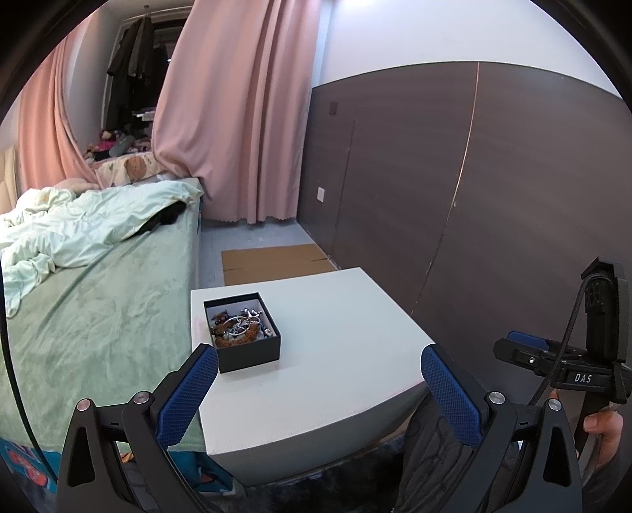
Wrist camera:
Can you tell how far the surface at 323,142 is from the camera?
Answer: Approximately 147 cm
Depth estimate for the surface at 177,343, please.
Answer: Approximately 37 cm
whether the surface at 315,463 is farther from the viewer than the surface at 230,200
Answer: No
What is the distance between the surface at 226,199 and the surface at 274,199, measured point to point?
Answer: Approximately 37 cm
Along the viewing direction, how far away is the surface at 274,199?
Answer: Approximately 182 cm
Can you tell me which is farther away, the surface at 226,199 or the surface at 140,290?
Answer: The surface at 226,199
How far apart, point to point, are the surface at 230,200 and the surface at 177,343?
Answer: Approximately 153 cm
